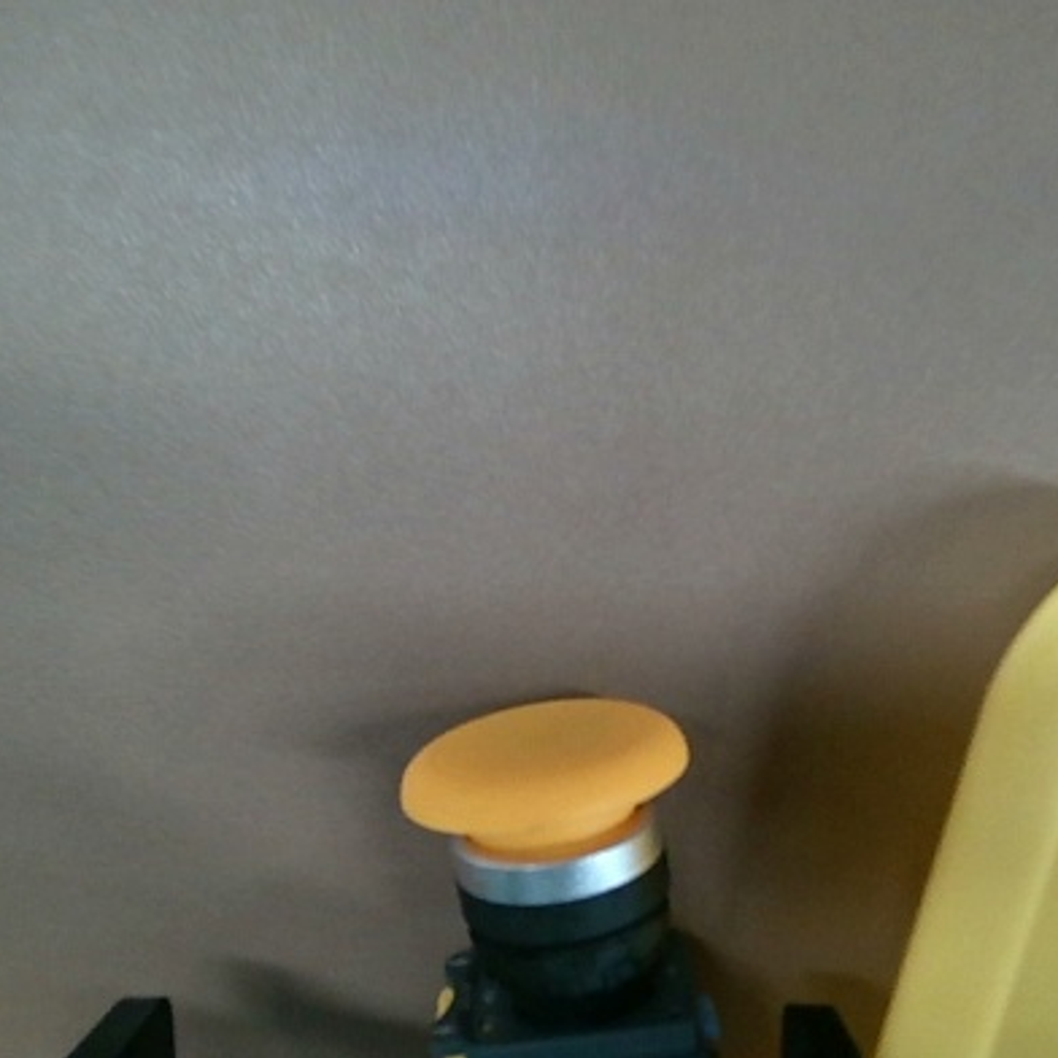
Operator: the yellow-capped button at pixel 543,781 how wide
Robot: Approx. 1.5 in.
